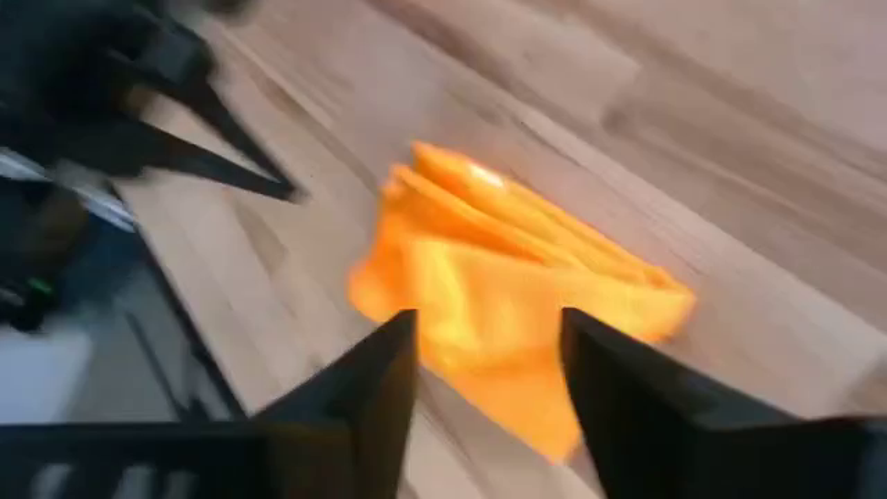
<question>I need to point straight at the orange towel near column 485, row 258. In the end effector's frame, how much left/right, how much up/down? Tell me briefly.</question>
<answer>You'd move 6 mm to the right and 22 mm down.</answer>
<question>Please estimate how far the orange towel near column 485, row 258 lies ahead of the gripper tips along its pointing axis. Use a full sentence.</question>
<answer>The fingertips would come level with the orange towel after a forward move of 101 mm.</answer>
